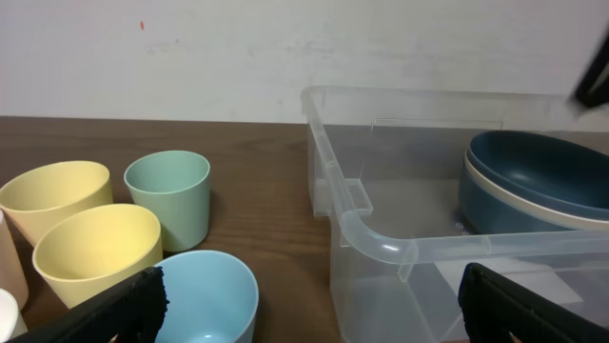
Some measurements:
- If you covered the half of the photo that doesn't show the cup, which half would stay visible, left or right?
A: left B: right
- A
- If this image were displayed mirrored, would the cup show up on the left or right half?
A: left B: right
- B
